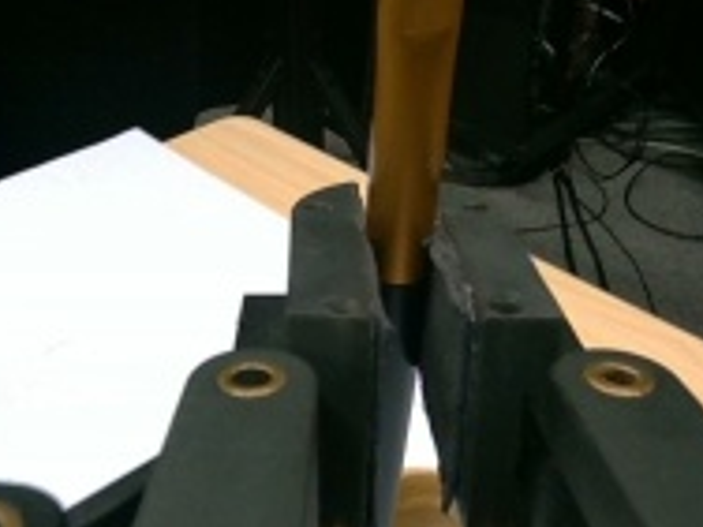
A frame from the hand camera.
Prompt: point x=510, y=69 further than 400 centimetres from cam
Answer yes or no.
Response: No

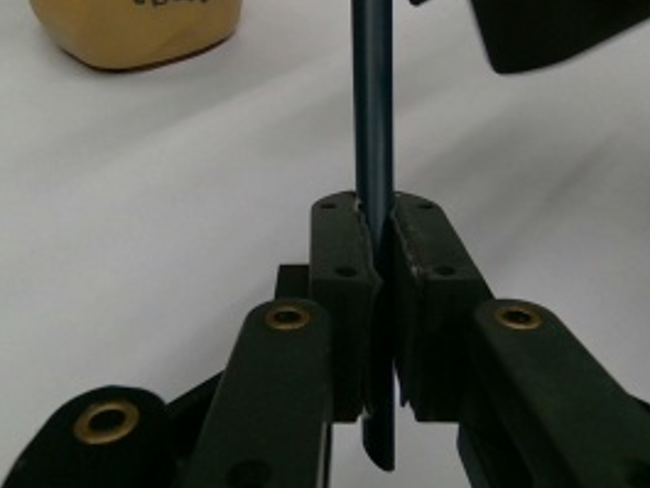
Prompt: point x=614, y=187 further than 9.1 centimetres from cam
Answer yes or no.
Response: Yes

